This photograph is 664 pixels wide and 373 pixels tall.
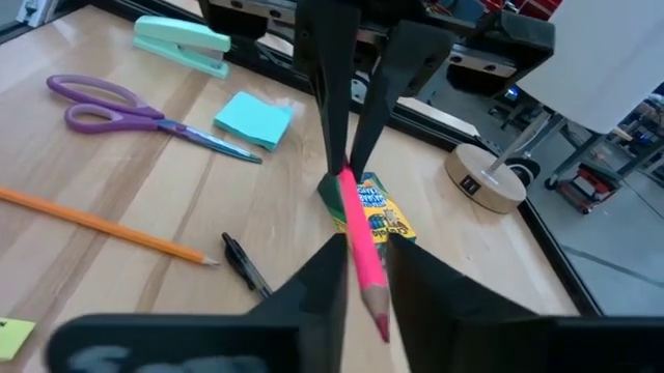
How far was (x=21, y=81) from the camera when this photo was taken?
310 millimetres

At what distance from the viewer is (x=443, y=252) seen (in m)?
0.40

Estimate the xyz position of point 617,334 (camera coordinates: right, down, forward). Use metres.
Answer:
(0.030, 0.015, 0.035)

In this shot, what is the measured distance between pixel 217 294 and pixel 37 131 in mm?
209

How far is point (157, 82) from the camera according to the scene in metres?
0.40

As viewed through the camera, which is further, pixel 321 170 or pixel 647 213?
pixel 647 213

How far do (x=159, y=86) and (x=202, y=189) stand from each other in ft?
0.54

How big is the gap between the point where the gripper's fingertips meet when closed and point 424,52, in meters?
0.11

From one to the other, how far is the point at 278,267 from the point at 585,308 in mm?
405

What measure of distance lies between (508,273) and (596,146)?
3.26 metres

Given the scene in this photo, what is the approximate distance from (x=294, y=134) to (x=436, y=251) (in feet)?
0.76

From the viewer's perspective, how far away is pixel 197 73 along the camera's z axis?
447 mm

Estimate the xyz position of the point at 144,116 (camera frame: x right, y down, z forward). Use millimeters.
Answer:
(-188, -72, 334)

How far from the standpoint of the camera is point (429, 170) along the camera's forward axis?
53.0cm

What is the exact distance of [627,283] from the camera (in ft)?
8.05

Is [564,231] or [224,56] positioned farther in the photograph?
[564,231]

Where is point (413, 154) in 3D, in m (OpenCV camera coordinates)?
(0.129, -0.054, 0.545)

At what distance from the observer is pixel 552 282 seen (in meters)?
0.46

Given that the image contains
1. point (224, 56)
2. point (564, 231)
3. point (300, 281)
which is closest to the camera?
point (300, 281)

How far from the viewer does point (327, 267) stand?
0.08m

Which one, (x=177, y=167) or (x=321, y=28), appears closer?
(x=321, y=28)

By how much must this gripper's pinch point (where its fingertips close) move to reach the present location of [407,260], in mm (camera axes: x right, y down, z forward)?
(8, 0, -24)

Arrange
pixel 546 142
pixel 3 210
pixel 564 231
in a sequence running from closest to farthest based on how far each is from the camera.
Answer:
pixel 3 210
pixel 564 231
pixel 546 142

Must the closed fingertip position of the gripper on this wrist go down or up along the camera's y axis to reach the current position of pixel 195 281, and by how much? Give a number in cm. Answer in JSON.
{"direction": "down", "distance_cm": 5.0}

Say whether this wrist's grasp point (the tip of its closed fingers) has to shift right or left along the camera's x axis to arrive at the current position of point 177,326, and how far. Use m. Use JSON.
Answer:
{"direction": "left", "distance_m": 0.027}

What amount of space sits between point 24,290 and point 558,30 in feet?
1.89

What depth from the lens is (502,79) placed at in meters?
0.20
